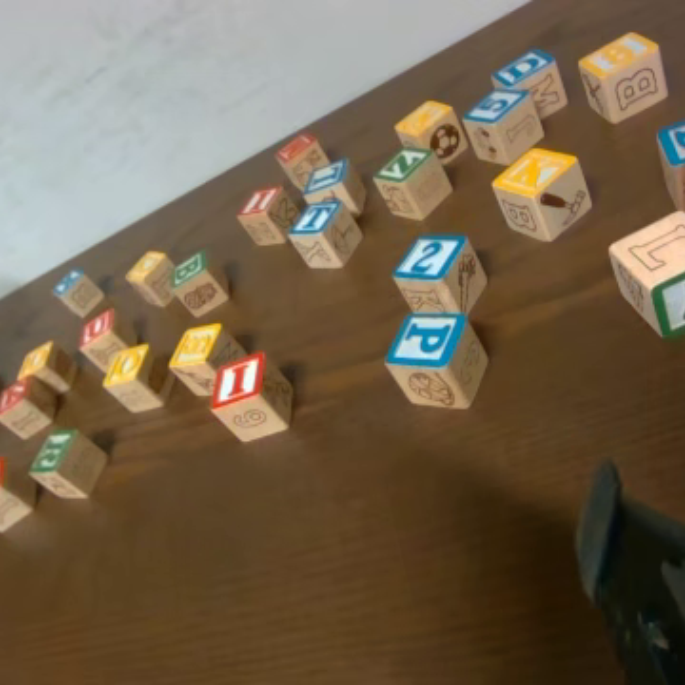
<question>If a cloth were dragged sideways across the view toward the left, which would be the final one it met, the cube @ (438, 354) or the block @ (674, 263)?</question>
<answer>the cube</answer>
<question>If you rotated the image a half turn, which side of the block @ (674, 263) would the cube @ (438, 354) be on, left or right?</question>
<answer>right</answer>
